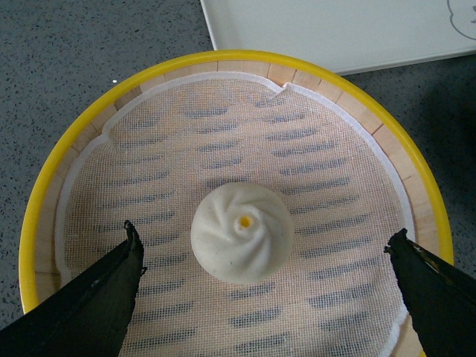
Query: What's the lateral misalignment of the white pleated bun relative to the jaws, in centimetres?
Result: 0.7 centimeters to the left
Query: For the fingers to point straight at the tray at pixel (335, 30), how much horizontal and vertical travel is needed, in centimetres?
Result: 8.5 centimeters to the right and 5.4 centimeters up
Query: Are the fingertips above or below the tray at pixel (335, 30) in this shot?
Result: below
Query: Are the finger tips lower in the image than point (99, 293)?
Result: no
